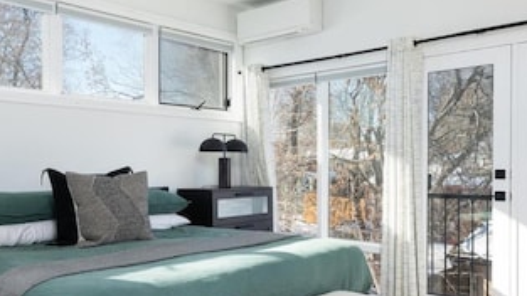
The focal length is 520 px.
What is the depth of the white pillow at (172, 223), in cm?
393.5
